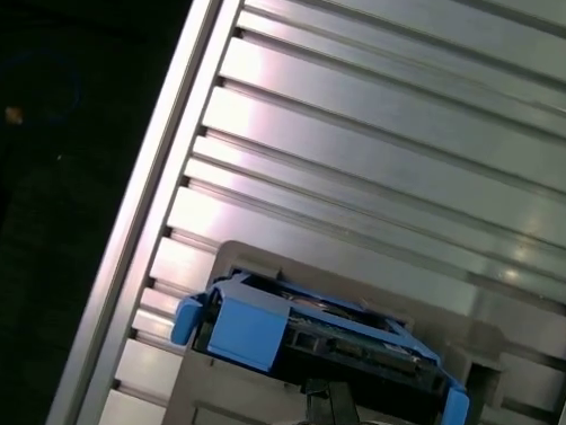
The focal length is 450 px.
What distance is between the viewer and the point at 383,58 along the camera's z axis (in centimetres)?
33.4

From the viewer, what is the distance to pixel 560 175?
1.061 ft

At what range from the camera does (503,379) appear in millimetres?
277

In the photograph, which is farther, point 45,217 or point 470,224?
point 45,217

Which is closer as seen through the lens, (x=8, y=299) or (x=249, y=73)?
(x=249, y=73)

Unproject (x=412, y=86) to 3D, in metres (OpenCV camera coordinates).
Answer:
(0.097, -0.095, 0.332)

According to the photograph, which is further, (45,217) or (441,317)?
(45,217)

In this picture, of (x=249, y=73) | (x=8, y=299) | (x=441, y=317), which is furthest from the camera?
(x=8, y=299)

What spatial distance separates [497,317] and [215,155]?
242 mm

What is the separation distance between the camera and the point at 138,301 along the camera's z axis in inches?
13.19

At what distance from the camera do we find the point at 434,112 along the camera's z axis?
330 millimetres

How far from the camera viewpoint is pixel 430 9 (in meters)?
0.334

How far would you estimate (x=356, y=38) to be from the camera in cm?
33.6

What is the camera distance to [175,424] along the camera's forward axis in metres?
0.318

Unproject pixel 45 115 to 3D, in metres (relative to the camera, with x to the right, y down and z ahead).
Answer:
(-0.614, -0.251, 1.179)

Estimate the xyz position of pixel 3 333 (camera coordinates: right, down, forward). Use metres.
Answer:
(-0.706, 0.306, 1.143)

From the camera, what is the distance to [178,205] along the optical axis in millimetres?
336

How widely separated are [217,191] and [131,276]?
9.0cm

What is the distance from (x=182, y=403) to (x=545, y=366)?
26.7cm

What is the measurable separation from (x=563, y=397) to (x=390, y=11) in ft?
1.034

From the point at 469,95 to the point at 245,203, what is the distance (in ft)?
0.613

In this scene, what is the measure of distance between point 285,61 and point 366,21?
68mm

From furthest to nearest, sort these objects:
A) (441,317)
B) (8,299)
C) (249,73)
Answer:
(8,299), (249,73), (441,317)
